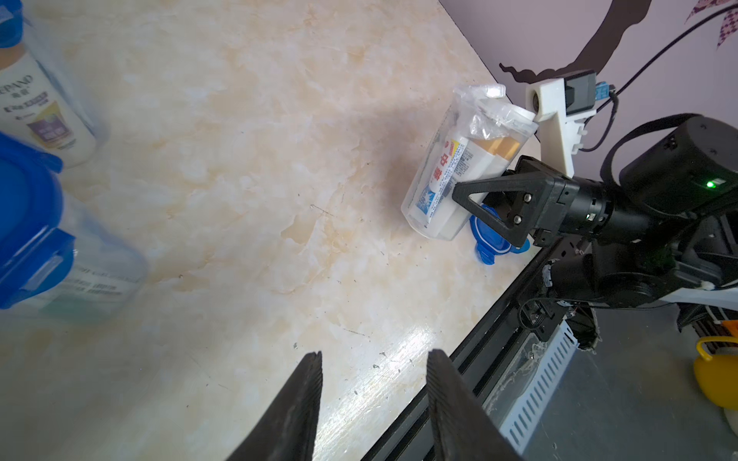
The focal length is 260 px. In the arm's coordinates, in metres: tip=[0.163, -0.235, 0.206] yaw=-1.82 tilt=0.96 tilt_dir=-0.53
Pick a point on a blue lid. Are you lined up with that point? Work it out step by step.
Blue lid: pixel (493, 245)
Where the gripper would land, going straight down: (300, 356)
Error right in the picture ≈ 0.279 m
Error up in the picture ≈ 0.143 m
Picture right, in the arm's axes = (cos(yaw), sin(yaw)) = (cos(-1.82), sin(-1.82)) = (-0.247, -0.969)
Picture up, in the arm's axes = (-sin(yaw), cos(yaw)) = (0.969, -0.247)
Move = error right × picture right + error up × picture up = 0.279 × (-0.247, -0.969) + 0.143 × (0.969, -0.247) = (0.070, -0.306) m
Target = tip + move = (0.163, -0.235) + (0.070, -0.306) = (0.233, -0.541) m
Length of the move = √(0.070² + (-0.306)²) = 0.314 m
Lined up (within 0.02 m)? 0.314 ≥ 0.02, so no
